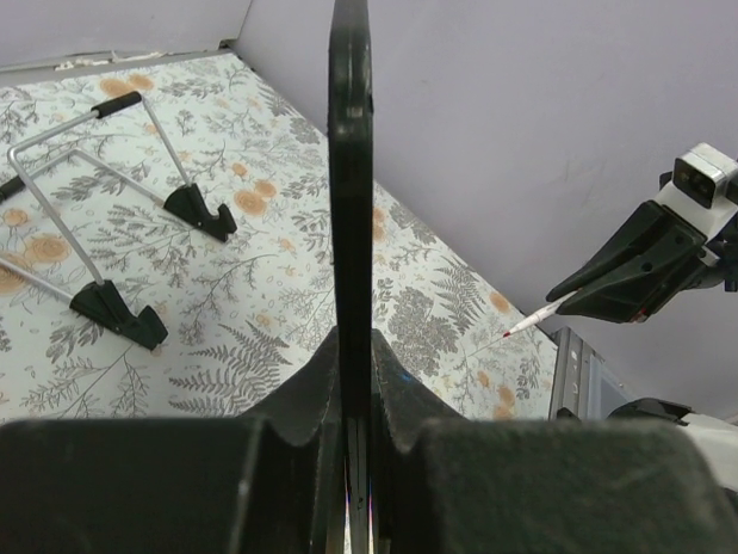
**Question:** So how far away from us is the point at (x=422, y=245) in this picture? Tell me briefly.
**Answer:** 711 mm or so.

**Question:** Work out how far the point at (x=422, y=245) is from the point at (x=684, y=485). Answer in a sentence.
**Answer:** The distance is about 685 mm.

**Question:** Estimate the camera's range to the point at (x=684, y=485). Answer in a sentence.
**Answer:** It's about 31 mm away.

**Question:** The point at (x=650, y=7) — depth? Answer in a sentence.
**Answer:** The point at (x=650, y=7) sits about 552 mm away.

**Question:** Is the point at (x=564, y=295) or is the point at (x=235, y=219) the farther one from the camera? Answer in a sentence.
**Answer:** The point at (x=235, y=219) is farther.

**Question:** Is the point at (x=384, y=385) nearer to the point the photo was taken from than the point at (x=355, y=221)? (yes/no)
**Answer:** no

